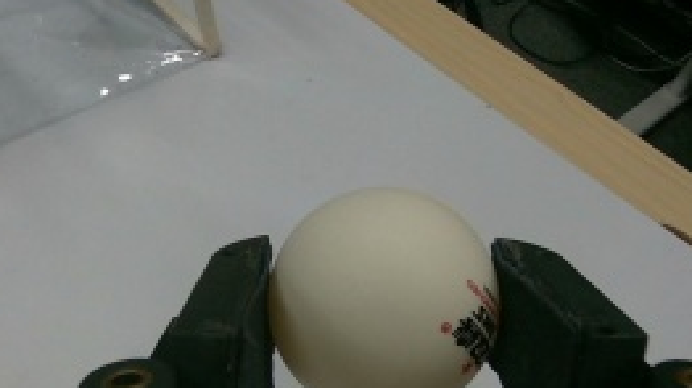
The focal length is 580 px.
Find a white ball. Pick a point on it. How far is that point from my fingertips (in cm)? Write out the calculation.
Where the fingertips would meet: at (380, 283), depth ≈ 11.2 cm
White ball: at (384, 299), depth ≈ 8.0 cm
Ahead = object depth - fingertip depth = 8.0 - 11.2 = -3.2 cm
Right of the fingertips ≈ -0.2 cm
Down from the fingertips ≈ 0.0 cm
Total distance = √(ahead² + right² + down²) = √((-3.2)² + (-0.2)² + 0.0²) = 3.2 cm
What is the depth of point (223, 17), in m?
0.401
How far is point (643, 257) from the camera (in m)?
0.317
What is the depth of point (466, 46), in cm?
45.2
